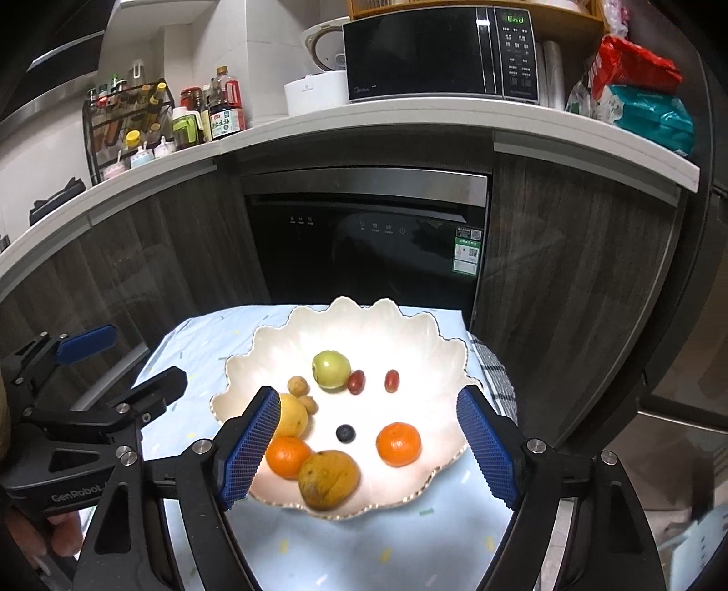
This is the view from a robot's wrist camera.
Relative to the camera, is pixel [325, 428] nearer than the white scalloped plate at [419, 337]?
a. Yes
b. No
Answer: a
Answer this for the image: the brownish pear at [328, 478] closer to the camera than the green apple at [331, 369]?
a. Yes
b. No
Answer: a
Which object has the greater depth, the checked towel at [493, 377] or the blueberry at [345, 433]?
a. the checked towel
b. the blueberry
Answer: a
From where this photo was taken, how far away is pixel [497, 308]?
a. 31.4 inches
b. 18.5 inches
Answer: b
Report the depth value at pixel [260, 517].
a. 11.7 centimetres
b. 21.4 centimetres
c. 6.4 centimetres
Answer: b
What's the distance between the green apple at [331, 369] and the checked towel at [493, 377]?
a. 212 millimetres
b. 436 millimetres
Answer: a
